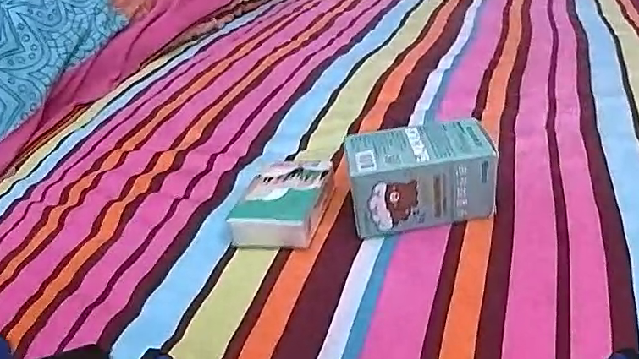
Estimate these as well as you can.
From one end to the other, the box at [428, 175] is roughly 0.083 metres.
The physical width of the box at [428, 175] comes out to 0.059 metres.
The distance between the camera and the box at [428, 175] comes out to 0.292 metres.
